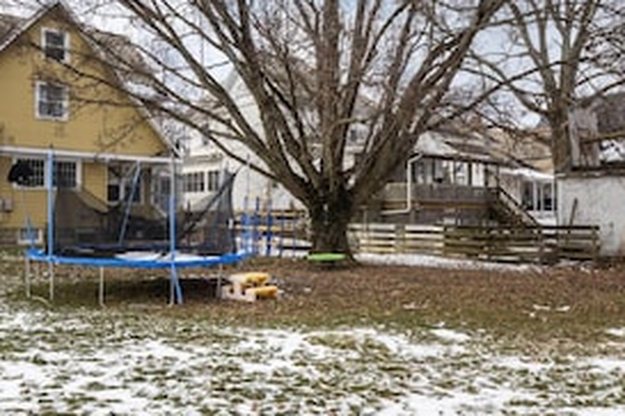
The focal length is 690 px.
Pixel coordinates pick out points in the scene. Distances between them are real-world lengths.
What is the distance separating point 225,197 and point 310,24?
6324 millimetres

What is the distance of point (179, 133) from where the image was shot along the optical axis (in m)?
29.0

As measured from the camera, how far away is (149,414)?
4.91 m

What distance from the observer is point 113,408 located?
508 cm

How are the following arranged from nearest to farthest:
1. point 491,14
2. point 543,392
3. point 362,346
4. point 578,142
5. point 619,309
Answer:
point 543,392, point 362,346, point 619,309, point 491,14, point 578,142

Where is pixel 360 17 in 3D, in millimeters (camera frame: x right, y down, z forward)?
(1051, -4159, 15234)

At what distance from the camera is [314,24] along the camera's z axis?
15.6 metres

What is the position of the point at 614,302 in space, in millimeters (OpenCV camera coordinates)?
(5015, 1585, 11455)

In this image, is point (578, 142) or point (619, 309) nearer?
point (619, 309)

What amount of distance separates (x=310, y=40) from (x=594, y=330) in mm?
9234

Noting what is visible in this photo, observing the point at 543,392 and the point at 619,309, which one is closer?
the point at 543,392

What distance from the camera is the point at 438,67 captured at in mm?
14669

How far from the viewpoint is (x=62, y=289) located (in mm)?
11812

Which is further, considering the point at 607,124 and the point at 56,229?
the point at 607,124

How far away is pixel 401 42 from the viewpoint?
14614 mm

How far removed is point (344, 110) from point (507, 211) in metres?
20.4

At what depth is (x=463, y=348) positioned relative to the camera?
7.54 meters

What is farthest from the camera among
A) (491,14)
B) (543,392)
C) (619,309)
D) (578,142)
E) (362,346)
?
(578,142)

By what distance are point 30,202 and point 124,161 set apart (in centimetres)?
352

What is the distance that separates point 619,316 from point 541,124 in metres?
11.0

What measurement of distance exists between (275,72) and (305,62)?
69 cm

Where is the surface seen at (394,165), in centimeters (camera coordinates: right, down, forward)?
(185, -94, 1556)

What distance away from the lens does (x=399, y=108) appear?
567 inches
